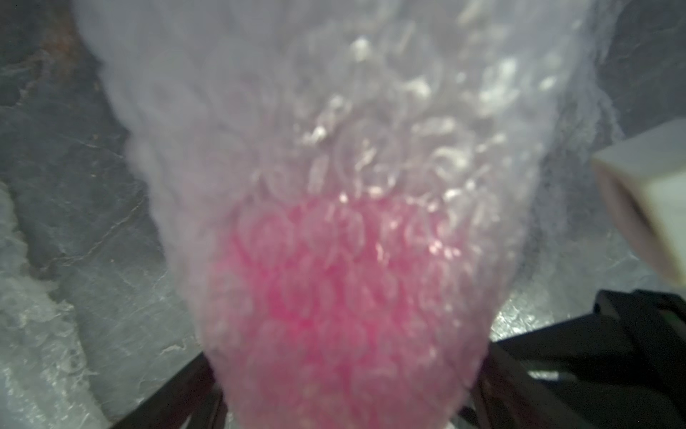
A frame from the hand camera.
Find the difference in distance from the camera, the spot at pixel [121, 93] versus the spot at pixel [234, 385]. roughly 1.0 inches
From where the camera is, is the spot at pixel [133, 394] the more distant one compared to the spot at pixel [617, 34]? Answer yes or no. yes
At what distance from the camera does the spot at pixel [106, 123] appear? roughly 3.9 inches
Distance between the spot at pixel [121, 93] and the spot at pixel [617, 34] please roughly 8.9 inches
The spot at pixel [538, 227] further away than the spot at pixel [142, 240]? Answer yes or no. yes
